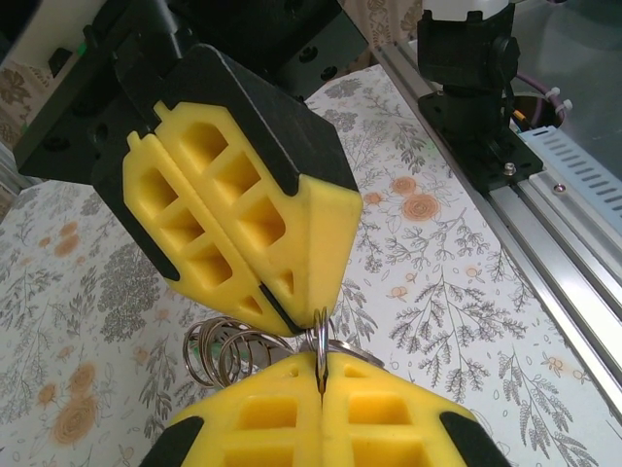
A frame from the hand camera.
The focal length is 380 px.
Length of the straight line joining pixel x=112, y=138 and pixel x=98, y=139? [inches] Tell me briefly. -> The direct distance between pixel x=112, y=138 and pixel x=98, y=139 works out to 0.4 in.
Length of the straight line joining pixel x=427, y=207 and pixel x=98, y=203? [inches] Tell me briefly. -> The direct distance between pixel x=427, y=207 and pixel x=98, y=203 works out to 19.8 in.
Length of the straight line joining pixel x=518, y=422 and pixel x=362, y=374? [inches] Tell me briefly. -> The direct distance between pixel x=518, y=422 and pixel x=362, y=374 works out to 9.5 in.
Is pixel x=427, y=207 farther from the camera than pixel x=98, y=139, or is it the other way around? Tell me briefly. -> When pixel x=427, y=207 and pixel x=98, y=139 are compared by camera distance, the farther is pixel x=427, y=207.
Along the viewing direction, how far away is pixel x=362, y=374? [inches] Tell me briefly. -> The range from the camera to pixel x=362, y=374 is 3.1 in.
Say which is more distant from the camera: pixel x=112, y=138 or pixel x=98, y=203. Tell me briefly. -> Of pixel x=112, y=138 and pixel x=98, y=203, the more distant from the viewpoint is pixel x=98, y=203.
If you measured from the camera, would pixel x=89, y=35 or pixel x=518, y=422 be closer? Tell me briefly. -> The nearer to the camera, of pixel x=89, y=35 and pixel x=518, y=422, is pixel x=89, y=35.
